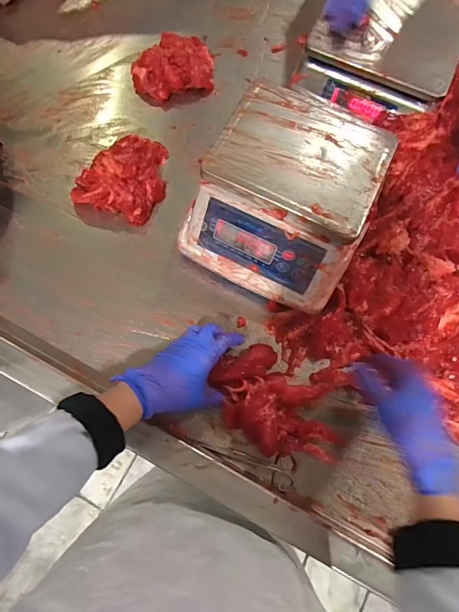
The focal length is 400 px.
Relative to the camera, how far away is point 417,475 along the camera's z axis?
0.387 meters

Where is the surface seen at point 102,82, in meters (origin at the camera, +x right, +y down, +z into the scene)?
(-0.225, -0.396, 0.718)

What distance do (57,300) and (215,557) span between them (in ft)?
1.357

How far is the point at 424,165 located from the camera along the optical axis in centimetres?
62.4

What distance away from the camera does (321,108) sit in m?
0.535

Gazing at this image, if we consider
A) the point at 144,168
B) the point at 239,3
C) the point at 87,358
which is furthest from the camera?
the point at 239,3

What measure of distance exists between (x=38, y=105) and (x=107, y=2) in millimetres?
258

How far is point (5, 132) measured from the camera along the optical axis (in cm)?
66.8

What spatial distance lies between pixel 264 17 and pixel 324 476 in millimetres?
802

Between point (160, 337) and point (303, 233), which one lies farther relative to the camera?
point (160, 337)

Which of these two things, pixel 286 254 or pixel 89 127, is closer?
pixel 286 254

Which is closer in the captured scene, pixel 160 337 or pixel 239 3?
pixel 160 337

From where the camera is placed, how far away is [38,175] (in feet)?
2.165

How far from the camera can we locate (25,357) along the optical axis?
1.719 feet

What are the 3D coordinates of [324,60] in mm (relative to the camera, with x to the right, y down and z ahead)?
(148, -382, 629)

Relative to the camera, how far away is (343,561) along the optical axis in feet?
1.521

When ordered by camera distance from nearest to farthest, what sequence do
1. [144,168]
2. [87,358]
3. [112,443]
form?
[112,443] < [87,358] < [144,168]

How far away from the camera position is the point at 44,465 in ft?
1.136

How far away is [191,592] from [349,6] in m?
0.748

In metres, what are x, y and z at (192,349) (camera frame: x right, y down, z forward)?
(-0.044, 0.053, 0.493)

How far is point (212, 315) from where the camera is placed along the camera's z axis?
1.938 feet

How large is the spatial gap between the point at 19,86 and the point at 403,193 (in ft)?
2.246

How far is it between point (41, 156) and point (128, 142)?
0.160 metres
